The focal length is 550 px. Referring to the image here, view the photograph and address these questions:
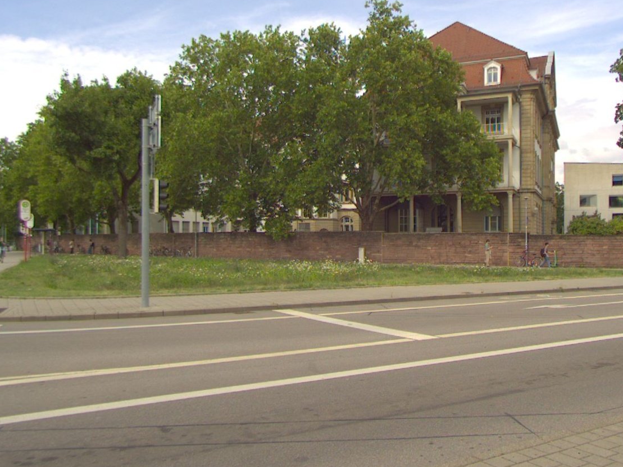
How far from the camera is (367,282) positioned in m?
19.9

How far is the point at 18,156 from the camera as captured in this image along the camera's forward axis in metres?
63.8

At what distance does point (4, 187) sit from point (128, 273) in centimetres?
5180

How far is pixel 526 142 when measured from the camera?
162 feet

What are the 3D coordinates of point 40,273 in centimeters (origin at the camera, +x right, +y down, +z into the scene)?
(-959, 135, 2023)

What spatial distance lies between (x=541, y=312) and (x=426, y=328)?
375 centimetres

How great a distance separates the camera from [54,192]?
56285 mm

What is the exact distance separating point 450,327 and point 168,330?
5309 mm

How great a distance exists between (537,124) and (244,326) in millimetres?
55908

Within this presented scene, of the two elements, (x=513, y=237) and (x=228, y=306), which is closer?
(x=228, y=306)

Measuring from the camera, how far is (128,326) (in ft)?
36.0

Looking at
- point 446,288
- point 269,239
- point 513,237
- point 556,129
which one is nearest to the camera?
point 446,288

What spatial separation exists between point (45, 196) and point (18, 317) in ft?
157

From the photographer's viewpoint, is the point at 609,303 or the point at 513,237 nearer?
the point at 609,303

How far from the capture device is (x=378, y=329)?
10.2m

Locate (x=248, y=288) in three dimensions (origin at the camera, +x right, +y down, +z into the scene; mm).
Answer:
(-1977, 1675, 17553)

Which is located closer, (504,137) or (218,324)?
(218,324)

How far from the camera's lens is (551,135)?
235 ft

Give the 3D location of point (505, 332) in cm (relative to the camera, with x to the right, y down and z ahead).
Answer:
(344, 168, 963)

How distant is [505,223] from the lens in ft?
155

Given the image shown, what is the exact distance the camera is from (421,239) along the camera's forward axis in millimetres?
40430

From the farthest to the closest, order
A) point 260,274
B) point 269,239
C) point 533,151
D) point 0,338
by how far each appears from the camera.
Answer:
point 533,151 → point 269,239 → point 260,274 → point 0,338

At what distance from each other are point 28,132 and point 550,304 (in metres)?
71.7
